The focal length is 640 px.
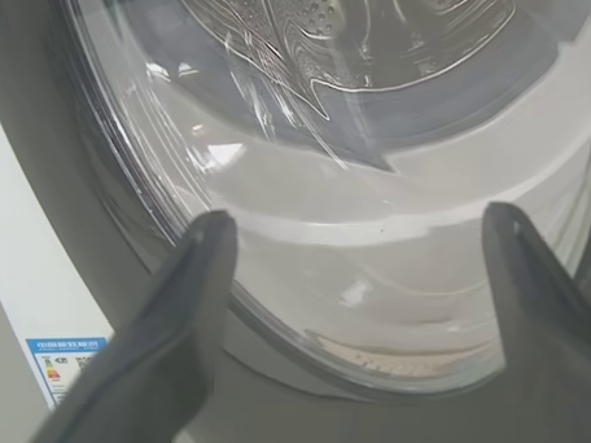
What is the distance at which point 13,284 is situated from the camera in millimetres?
529

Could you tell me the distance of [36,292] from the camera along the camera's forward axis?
0.532 meters

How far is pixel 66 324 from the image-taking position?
552 mm

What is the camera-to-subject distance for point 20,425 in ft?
2.155

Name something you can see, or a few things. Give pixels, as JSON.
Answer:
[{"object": "blue label", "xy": [66, 363]}]
